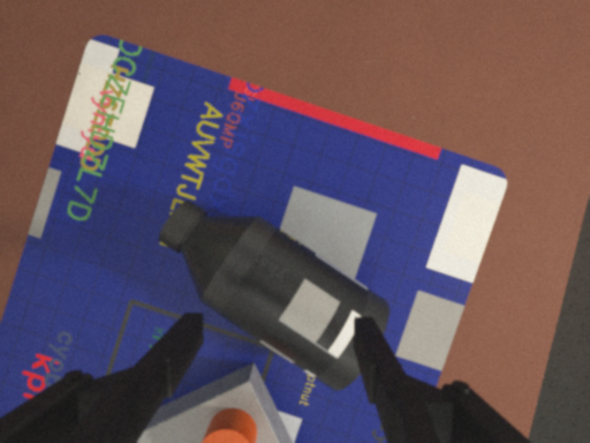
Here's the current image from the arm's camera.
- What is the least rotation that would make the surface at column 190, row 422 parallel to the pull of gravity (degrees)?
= 90
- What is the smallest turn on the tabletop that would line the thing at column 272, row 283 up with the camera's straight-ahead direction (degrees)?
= 56
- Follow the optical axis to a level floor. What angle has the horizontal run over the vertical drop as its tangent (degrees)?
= 2
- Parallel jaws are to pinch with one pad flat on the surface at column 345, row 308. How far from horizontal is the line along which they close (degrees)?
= 57
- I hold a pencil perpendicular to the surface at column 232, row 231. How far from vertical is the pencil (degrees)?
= 51
